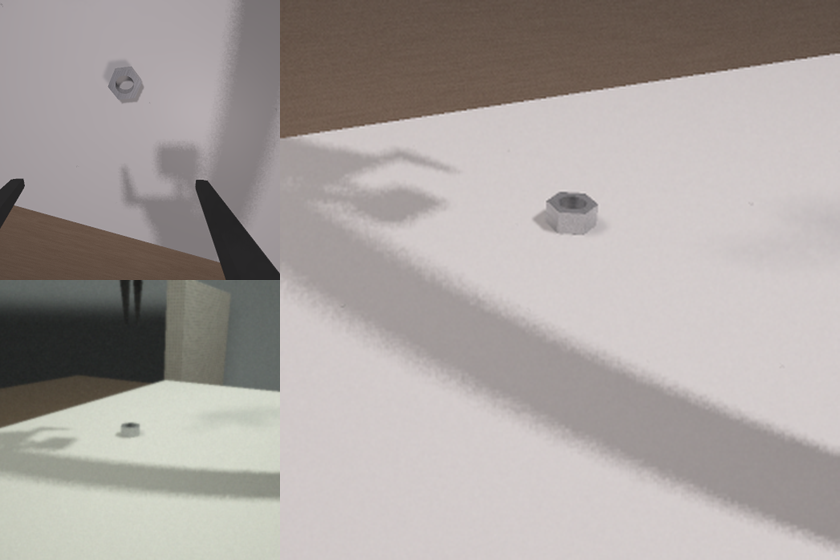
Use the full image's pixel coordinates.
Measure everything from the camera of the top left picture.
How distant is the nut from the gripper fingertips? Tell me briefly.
The nut is located 20.9 centimetres from the end effector's fingertips.

